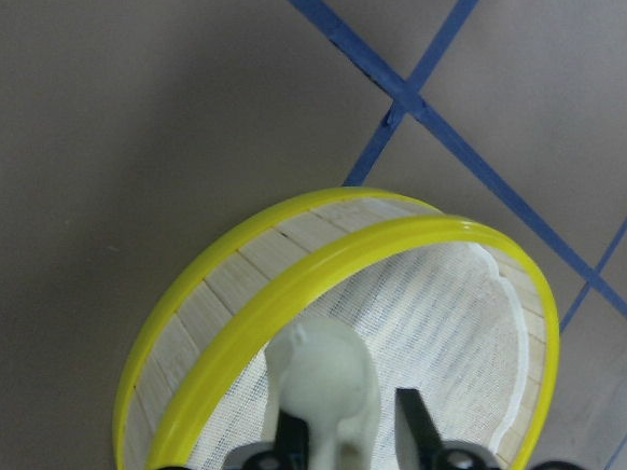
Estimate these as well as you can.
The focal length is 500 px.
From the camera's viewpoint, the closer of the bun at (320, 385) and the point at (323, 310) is the bun at (320, 385).
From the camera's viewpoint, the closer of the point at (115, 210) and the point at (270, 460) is the point at (270, 460).
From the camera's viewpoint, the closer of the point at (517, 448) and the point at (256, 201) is the point at (256, 201).
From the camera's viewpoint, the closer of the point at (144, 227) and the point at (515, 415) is the point at (144, 227).
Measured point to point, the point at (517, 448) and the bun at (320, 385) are 7.7 in apart.
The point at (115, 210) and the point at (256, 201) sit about 2.3 in from each other.
